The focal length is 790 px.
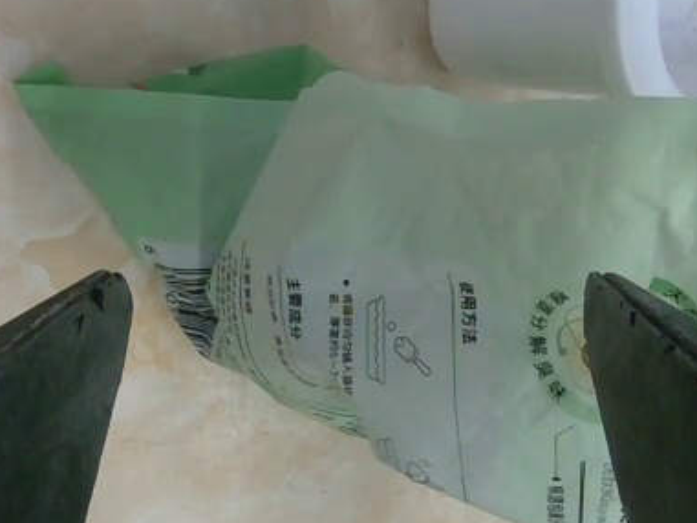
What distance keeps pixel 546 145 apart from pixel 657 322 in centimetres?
8.1

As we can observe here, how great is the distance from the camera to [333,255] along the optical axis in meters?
0.224

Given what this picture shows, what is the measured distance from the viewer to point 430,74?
1.273ft

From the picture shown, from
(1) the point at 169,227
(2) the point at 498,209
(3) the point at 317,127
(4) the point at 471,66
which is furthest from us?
(4) the point at 471,66

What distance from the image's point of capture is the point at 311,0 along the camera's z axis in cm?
34.6

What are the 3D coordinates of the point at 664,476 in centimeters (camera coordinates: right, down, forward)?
(4.5, 3.0, 11.3)

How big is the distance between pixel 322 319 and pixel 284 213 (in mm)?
33

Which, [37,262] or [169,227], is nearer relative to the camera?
[169,227]

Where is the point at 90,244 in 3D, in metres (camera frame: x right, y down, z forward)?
(-0.102, -0.007, 0.314)

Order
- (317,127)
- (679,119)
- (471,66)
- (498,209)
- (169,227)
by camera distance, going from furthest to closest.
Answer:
(471,66), (169,227), (317,127), (498,209), (679,119)

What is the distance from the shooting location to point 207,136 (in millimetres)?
252

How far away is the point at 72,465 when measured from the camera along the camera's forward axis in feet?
0.406

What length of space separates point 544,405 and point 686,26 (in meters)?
0.371

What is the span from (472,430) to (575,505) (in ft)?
0.115

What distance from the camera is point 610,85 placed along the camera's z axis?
25.8 centimetres

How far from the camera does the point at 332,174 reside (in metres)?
0.221

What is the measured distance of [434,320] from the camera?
215 mm

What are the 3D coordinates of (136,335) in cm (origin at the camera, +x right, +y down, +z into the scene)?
(-8.7, 3.0, 33.1)

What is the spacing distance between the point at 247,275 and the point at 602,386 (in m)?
0.131

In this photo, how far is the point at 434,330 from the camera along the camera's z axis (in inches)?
8.49

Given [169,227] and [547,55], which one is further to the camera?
[547,55]

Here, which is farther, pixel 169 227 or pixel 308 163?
pixel 169 227

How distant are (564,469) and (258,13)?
22.2 cm
